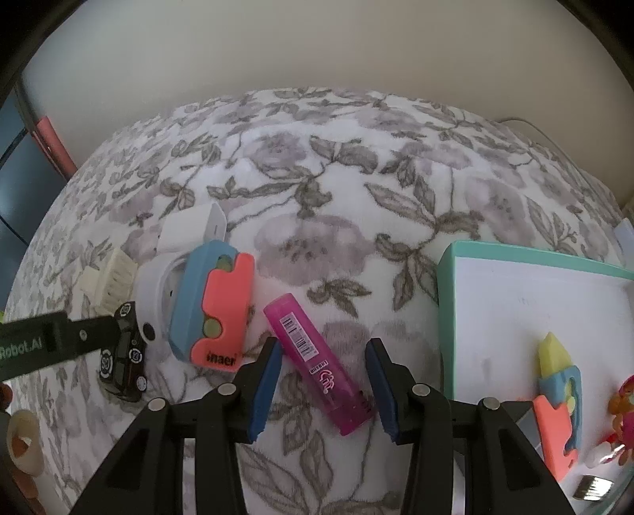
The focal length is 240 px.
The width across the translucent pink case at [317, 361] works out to 2.0 cm.
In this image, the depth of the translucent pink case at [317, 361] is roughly 11.3 cm.
